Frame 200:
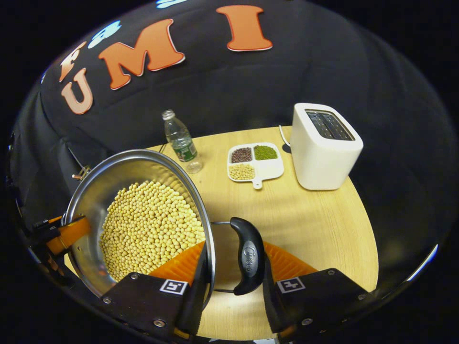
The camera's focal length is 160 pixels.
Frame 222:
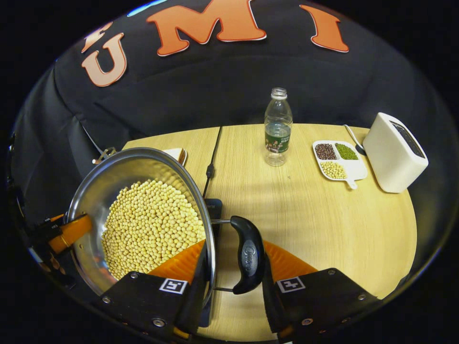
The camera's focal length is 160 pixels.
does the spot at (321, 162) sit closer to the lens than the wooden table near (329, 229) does nope
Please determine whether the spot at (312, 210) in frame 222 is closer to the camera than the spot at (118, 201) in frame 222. nope
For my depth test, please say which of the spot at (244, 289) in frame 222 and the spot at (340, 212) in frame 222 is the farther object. the spot at (340, 212) in frame 222
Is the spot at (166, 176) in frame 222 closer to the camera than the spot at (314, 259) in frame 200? yep
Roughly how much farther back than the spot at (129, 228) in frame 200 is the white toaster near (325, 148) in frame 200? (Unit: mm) about 60 mm
